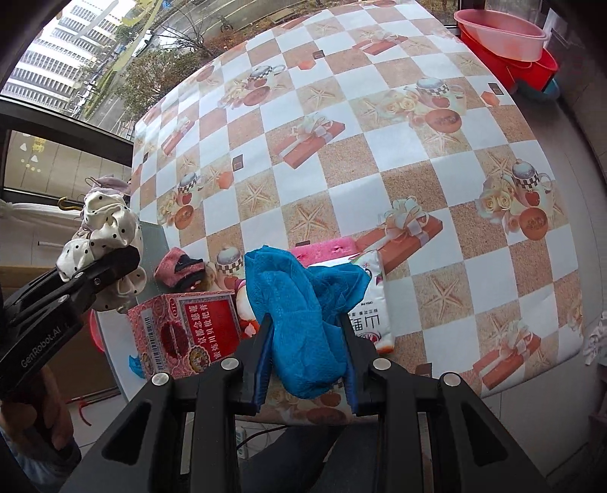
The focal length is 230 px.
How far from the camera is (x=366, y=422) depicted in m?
0.23

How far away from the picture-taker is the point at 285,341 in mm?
94

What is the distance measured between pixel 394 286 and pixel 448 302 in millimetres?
66

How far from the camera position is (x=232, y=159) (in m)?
0.33

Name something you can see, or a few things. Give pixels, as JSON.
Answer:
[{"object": "red basin", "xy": [530, 70]}]

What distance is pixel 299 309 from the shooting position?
10.3 centimetres

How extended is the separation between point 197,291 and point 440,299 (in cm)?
33.8

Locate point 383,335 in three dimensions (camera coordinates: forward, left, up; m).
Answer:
(0.186, -0.066, -0.065)

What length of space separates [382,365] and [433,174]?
0.24 meters

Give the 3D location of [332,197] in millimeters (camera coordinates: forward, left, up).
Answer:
(273, -32, 74)

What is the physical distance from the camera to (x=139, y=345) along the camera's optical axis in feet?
0.58

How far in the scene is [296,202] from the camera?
28.9 centimetres

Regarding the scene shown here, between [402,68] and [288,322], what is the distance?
0.38 meters

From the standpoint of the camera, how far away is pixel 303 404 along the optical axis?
0.26 meters

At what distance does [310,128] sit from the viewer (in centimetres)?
28.8

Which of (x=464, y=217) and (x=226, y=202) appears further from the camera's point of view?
(x=226, y=202)

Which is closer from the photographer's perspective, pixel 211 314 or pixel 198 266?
pixel 211 314

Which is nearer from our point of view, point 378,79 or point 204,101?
point 378,79
